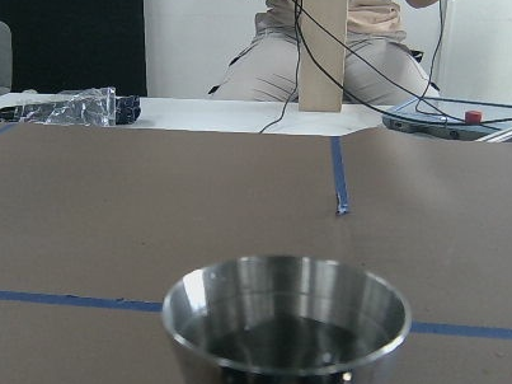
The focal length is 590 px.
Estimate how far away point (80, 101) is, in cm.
102.6
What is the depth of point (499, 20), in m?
2.435
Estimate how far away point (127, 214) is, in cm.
47.0
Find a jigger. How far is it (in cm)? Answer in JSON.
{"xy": [254, 382], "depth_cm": 16.2}
